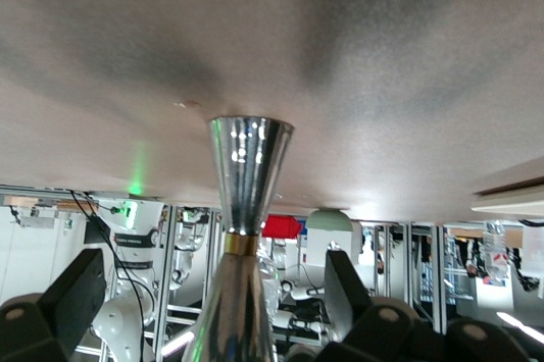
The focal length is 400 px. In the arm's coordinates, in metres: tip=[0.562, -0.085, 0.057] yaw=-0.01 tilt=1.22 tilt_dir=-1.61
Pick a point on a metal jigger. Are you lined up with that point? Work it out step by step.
Metal jigger: pixel (232, 332)
Spot straight below the gripper: (214, 275)
Offset right in the image: about 0.009 m
Offset up in the image: about 0.012 m, ignoring height (the point only appears below the landing spot because of the viewpoint)
Image right, in the arm's axes = (cos(yaw), sin(yaw)) = (cos(-0.01), sin(-0.01)) = (1.000, -0.010)
Image up, in the arm's axes = (-sin(yaw), cos(yaw)) = (0.010, 1.000)
Move = offset right * image right + offset up * image up = 0.009 * (1.000, -0.010) + 0.012 * (0.010, 1.000) = (0.009, 0.012) m
Goal = tip + move = (0.562, -0.085) + (0.009, 0.012) = (0.571, -0.073) m
Distance to move = sqrt(0.009^2 + 0.012^2) = 0.015 m
Lined up (within 0.02 m)? 0.015 < 0.02, so yes
